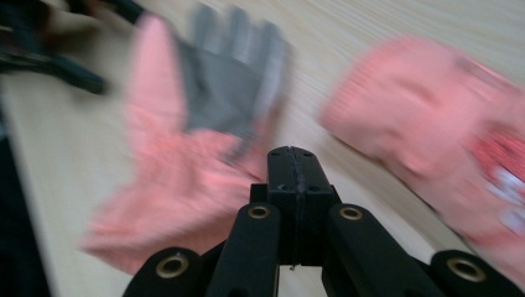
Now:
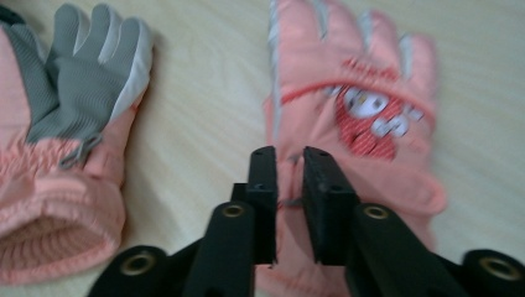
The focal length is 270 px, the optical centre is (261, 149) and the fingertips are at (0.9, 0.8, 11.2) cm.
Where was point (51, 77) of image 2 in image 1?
[193, 71]
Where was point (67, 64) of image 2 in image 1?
[210, 60]
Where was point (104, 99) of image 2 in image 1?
[252, 96]
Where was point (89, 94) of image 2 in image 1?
[238, 90]
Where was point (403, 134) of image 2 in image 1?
out of view
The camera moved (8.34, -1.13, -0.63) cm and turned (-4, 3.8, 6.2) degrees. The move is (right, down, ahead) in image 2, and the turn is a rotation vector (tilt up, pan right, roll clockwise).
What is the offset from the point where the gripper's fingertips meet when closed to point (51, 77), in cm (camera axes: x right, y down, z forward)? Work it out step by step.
In image 1: (193, 71)
Lens distortion: small
With the camera's turn undone = (193, 71) rotated by (4, -3.8, -6.2) degrees = (162, 58)
Parallax in x = 162 - 51 = 111 px
Pixels from centre = 162 - 261 = -99 px
Depth = (focal length * move right - pixels from centre * move ahead) / parallax = (270 * 8.34 - (-99) * (-0.63)) / 111 = (2251.8 - 62.37) / 111 = 2189.43 / 111 = 19.7 cm
Right of the camera ~ -15.5 cm
Down from the camera ~ -5.3 cm
Offset = (right, down, depth) - fingertips = (-15.5, -5.3, 19.7) - (0.9, 0.8, 11.2) = (-16.4, -6.1, 8.5) cm
Between the fingers? no
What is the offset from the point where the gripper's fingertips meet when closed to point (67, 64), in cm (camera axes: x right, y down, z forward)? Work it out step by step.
In image 1: (210, 60)
Lens distortion: small
With the camera's turn undone = (210, 60) rotated by (4, -3.8, -6.2) degrees = (179, 44)
Parallax in x = 179 - 67 = 112 px
Pixels from centre = 179 - 261 = -82 px
Depth = (focal length * move right - pixels from centre * move ahead) / parallax = (270 * 8.34 - (-82) * (-0.63)) / 112 = (2251.8 - 51.66) / 112 = 2200.14 / 112 = 19.6 cm
Right of the camera ~ -14.3 cm
Down from the camera ~ -6.2 cm
Offset = (right, down, depth) - fingertips = (-14.3, -6.2, 19.6) - (0.9, 0.8, 11.2) = (-15.2, -7.0, 8.4) cm
Between the fingers? no
